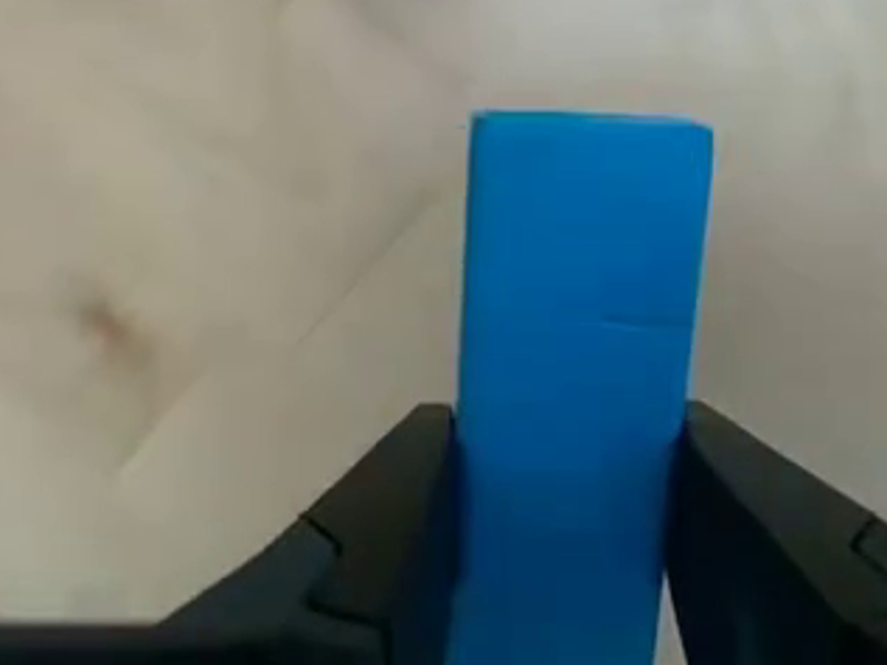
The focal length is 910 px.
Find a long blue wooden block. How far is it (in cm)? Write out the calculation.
Location: (588, 203)
Edge pixels: (459, 435), (672, 449)
Apparent span = sqrt((672 - 459)^2 + (449 - 435)^2) = 213 px
Real span ≈ 2.2 cm
Distance = focal length * real span / apparent span = 910 * 2.2 / 213 = 9.4 cm
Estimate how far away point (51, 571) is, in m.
0.195
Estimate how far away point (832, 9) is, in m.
0.149
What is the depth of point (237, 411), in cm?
18.1
